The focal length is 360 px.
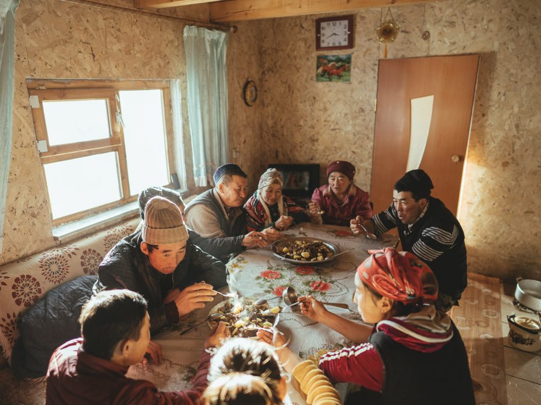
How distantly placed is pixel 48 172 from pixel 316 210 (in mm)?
2189

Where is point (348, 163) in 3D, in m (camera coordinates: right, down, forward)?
(0.73, -0.37, 3.44)

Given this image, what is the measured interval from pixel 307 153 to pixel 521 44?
2.61 metres

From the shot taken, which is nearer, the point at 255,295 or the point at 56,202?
the point at 255,295

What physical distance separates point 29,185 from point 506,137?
14.9 ft

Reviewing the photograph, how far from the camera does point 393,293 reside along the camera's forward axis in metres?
1.30

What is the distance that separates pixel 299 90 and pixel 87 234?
3.32 m

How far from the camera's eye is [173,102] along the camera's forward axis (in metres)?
3.84

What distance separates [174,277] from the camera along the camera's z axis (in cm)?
202

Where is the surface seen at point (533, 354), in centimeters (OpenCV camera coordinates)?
(213, 123, 299)

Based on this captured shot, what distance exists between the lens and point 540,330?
2.98 meters

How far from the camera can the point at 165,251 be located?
1727 millimetres

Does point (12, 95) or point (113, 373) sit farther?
point (12, 95)

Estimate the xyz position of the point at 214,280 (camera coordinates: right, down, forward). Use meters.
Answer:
(-0.33, 0.45, 2.09)

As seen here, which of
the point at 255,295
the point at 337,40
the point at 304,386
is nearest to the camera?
the point at 304,386

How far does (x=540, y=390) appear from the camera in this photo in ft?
8.64

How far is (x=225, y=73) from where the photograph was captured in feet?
13.9

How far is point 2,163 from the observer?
2.21m

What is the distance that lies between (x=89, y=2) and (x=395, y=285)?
9.44ft

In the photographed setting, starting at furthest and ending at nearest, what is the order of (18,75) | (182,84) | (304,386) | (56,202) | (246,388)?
(182,84)
(56,202)
(18,75)
(304,386)
(246,388)

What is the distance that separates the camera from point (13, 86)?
230cm

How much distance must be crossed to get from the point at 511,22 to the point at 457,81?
0.70 meters

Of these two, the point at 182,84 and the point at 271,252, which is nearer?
the point at 271,252
